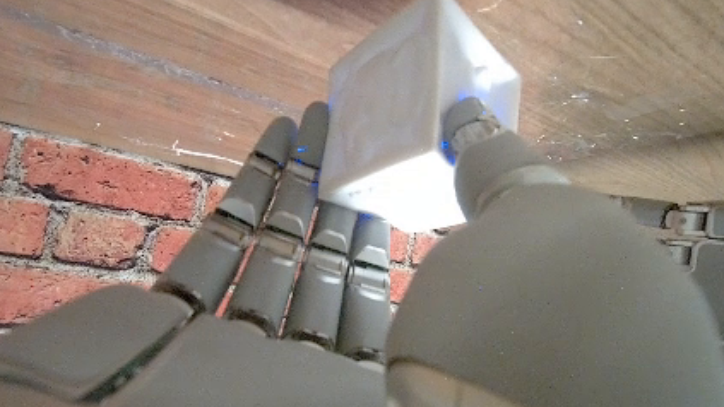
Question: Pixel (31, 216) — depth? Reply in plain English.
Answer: The picture puts pixel (31, 216) at a depth of 408 mm.

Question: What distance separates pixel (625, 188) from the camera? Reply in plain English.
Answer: In camera coordinates, pixel (625, 188) has a depth of 401 mm.

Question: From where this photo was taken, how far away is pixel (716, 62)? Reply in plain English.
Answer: In camera coordinates, pixel (716, 62) has a depth of 201 mm.

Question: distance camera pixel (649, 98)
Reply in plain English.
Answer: The z-distance from the camera to pixel (649, 98) is 238 mm.

